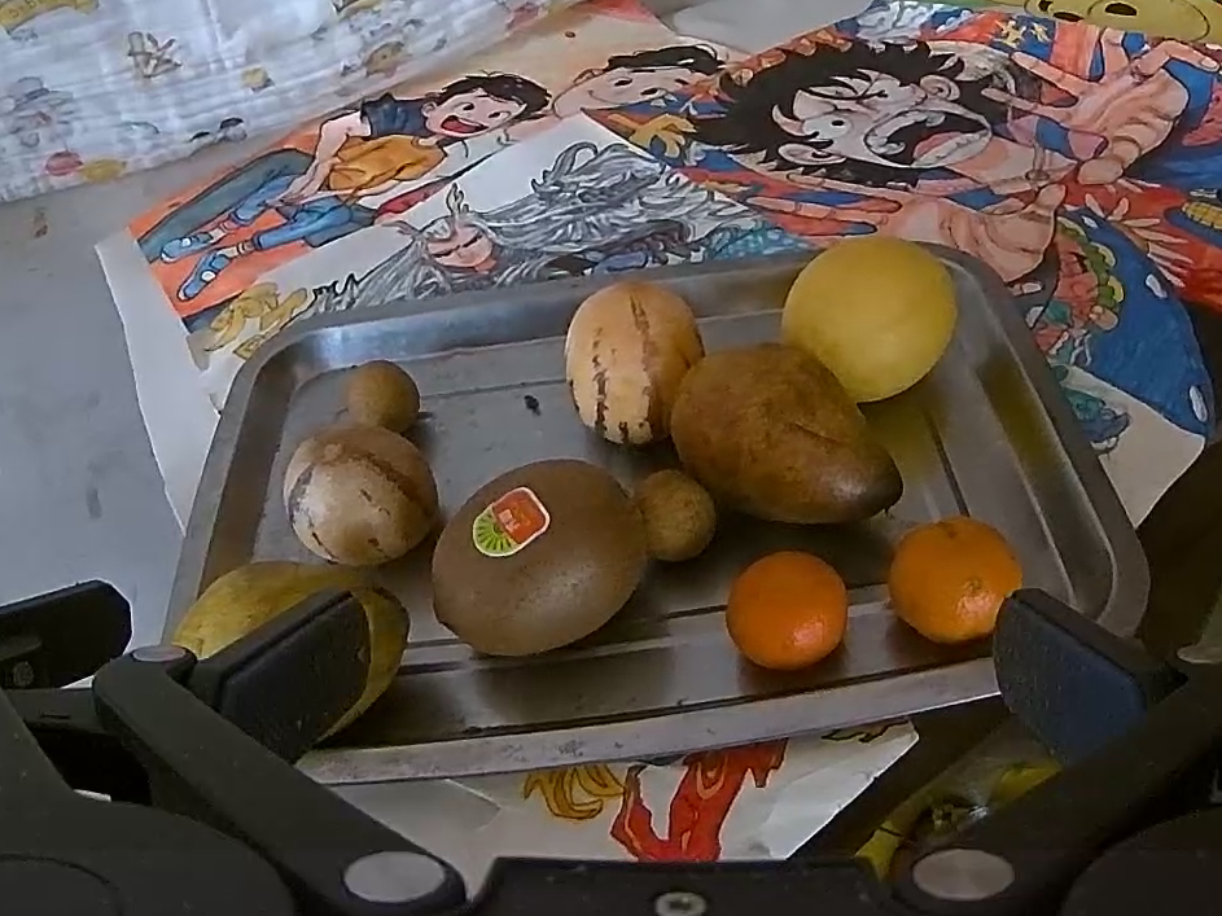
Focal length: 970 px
If I stand where the camera is, which way do I move my hand to go from the brown pear to the brown kiwi, right or left?
A. right
B. left
B.
If the yellow round fruit seen at 868,318 were knocked directly away from the brown kiwi, would it slide toward the right or left edge of the picture?
A. left
B. right
B.
Mirror this picture across its vertical midline: is the steel tray seen at 1060,432 now left or right of centre?
A. left
B. right
A.
